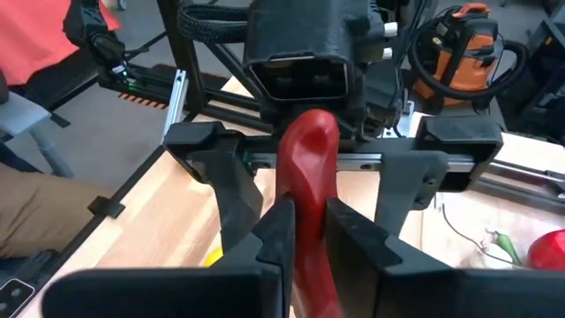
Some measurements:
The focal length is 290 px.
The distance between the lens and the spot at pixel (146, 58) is 2477 mm.
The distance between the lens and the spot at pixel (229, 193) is 158 mm.
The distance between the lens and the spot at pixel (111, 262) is 416 mm.
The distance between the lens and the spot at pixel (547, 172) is 503 mm.
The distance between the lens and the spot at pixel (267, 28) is 122 mm.
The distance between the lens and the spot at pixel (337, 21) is 117 mm.
